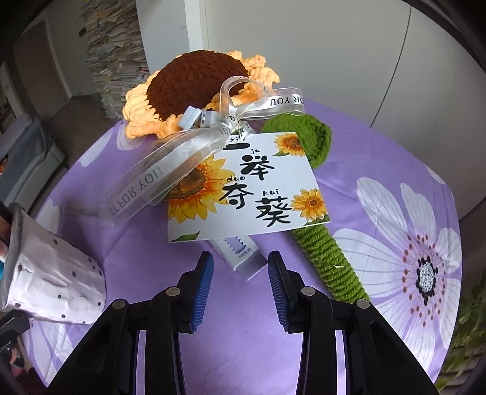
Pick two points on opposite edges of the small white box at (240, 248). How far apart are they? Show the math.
Actual size: about 2.5 cm
Edge pixels: (226, 262), (252, 239)
Size in pixels = sqrt((252 - 226)^2 + (262 - 239)^2) = 35 px
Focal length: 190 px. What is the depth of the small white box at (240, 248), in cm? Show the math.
Distance from the camera = focal length * actual size / size in pixels = 190 * 2.5 / 35 = 13.6 cm
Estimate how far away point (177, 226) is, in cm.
12.3
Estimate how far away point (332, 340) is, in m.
0.047
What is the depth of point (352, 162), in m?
0.191
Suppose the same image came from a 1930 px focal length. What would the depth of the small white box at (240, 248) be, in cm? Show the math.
Distance from the camera = focal length * actual size / size in pixels = 1930 * 2.5 / 35 = 137.9 cm
